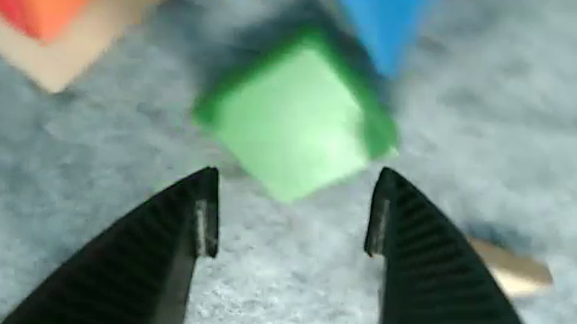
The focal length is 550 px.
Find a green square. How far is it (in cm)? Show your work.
Pixel: (298, 118)
Endpoints: (236, 157), (365, 81)
Size in the image = √((365 − 236)² + (157 − 81)²) = 150 px
True size ≈ 3.5 cm
Depth = focal length × true size / size in the image = 550 × 3.5 / 150 = 12.8 cm
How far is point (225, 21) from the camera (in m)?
0.122
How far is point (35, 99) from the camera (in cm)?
14.1
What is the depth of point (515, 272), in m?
0.147
